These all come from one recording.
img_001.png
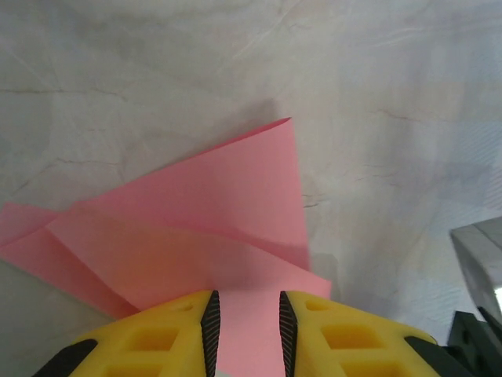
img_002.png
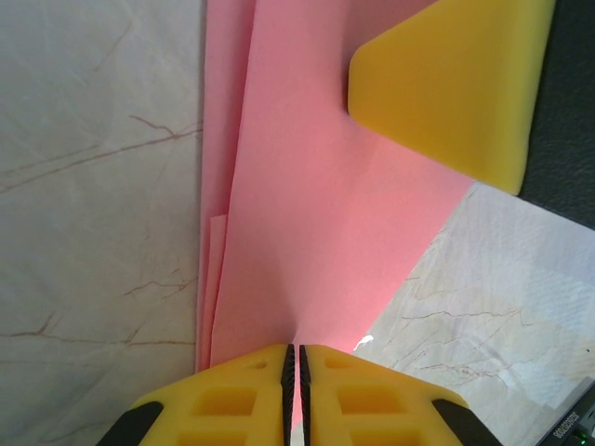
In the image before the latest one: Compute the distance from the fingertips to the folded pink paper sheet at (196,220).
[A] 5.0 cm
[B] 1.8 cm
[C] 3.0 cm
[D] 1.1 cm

[C] 3.0 cm

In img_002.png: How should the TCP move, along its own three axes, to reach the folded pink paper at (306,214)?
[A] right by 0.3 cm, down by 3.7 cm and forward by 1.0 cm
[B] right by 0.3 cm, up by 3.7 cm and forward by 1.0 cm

[B] right by 0.3 cm, up by 3.7 cm and forward by 1.0 cm

